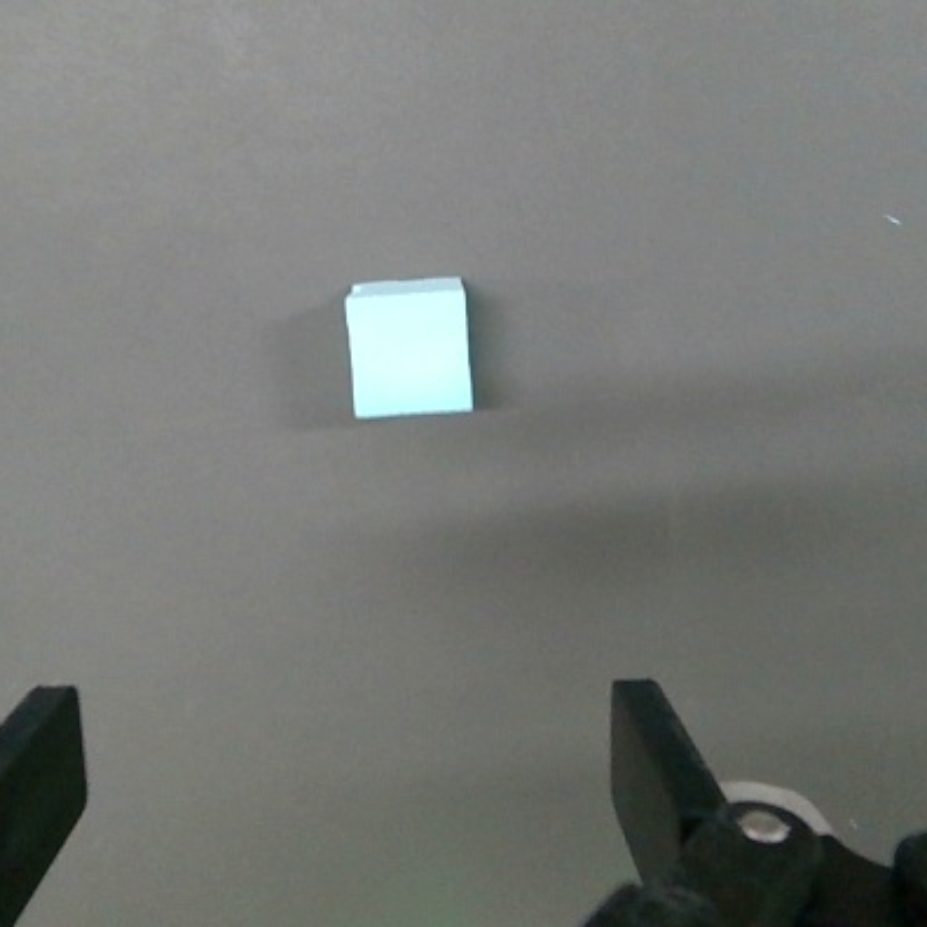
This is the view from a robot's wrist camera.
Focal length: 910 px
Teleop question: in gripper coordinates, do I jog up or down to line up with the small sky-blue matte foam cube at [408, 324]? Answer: up
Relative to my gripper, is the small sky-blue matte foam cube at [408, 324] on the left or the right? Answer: right
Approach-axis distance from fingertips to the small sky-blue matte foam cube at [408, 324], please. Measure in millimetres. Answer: 279 mm
